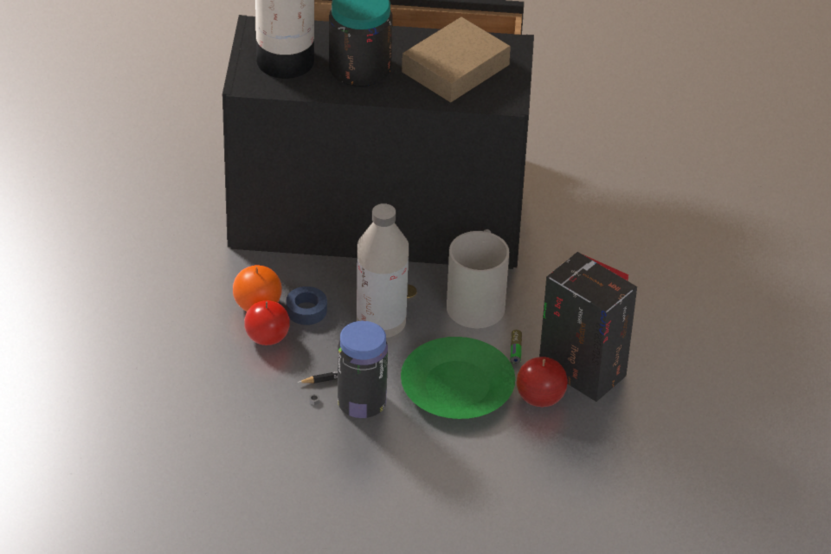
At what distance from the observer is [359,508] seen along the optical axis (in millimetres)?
3046

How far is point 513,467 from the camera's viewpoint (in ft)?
10.18

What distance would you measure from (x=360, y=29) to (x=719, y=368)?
0.65 metres

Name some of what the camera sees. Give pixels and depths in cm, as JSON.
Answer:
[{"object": "battery", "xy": [516, 346], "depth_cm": 324.0}, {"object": "box", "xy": [588, 324], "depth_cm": 311.6}]

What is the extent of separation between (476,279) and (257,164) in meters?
0.33

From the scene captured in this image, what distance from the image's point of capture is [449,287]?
3268mm

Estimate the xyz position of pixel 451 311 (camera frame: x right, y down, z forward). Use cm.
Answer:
(4.8, 4.6, 328.8)

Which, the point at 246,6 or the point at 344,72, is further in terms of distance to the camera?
the point at 246,6

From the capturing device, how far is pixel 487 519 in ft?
9.97

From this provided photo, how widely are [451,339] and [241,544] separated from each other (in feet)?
1.42

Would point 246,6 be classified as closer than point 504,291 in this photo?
No

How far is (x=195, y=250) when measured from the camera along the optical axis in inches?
133.03

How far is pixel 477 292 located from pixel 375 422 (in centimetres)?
23.0

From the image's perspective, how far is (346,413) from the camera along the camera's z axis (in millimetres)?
3153

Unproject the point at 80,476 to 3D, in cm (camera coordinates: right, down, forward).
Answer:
(-41.9, 24.9, 307.1)

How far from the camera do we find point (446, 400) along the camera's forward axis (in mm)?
3179

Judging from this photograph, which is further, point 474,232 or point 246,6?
point 246,6

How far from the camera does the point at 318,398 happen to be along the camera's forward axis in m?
3.17
